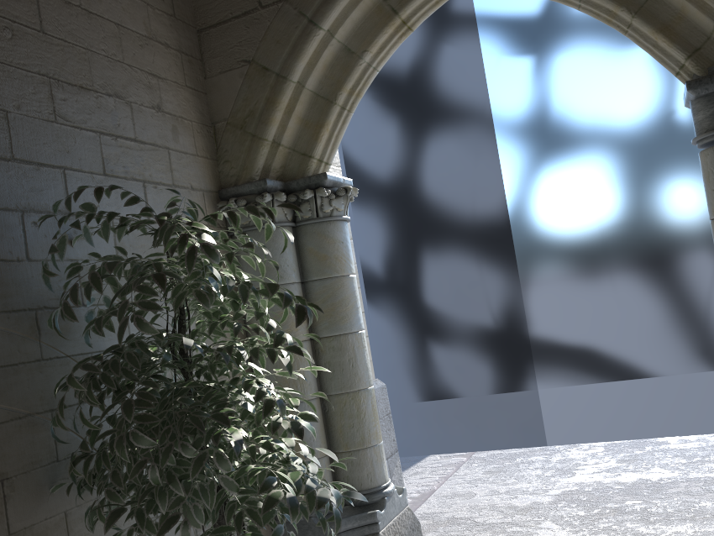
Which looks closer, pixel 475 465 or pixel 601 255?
pixel 601 255

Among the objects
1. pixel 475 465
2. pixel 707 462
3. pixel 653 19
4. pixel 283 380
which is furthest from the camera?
pixel 475 465

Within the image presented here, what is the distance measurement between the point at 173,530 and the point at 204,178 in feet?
4.26

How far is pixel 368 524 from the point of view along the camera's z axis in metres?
2.80

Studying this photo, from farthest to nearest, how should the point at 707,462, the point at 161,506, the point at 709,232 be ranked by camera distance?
the point at 707,462, the point at 709,232, the point at 161,506

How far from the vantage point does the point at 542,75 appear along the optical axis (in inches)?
171

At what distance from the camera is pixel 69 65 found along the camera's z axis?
2265 mm

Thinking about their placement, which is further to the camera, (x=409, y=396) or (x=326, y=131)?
(x=409, y=396)

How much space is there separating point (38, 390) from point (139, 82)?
1.17 metres

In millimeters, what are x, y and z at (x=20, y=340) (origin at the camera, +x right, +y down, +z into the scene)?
(-872, 188, 1895)

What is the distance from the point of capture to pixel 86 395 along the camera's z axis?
5.60 ft

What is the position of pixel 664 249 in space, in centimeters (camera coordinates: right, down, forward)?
(166, -10, 410)

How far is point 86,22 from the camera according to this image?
7.80ft

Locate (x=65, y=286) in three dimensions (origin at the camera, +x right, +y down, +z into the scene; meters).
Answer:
(-0.74, 0.05, 1.86)

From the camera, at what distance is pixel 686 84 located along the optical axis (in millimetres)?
2458

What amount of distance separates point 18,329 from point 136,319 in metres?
0.48

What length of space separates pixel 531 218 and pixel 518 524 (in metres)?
1.72

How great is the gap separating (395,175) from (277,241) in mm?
1915

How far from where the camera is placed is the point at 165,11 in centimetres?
281

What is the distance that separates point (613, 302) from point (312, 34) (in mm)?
2359

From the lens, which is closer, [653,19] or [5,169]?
[5,169]

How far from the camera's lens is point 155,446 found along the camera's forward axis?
1702 millimetres

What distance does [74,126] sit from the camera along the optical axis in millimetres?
2236
